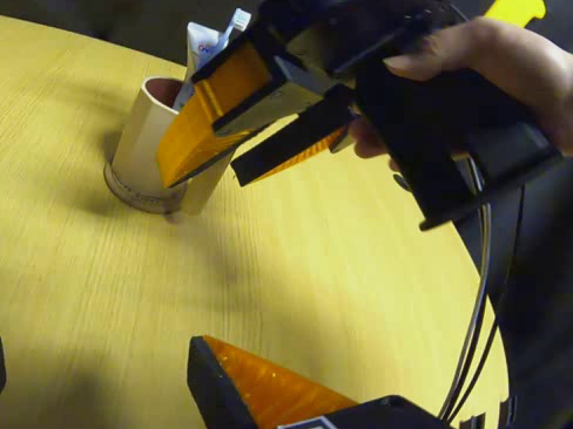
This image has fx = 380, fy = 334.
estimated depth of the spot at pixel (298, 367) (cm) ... 31
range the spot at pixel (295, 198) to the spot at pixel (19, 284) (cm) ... 36
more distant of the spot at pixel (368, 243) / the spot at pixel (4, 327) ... spot at pixel (368, 243)
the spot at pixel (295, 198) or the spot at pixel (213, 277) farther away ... spot at pixel (295, 198)
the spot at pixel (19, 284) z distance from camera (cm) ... 21
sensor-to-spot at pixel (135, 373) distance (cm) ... 22
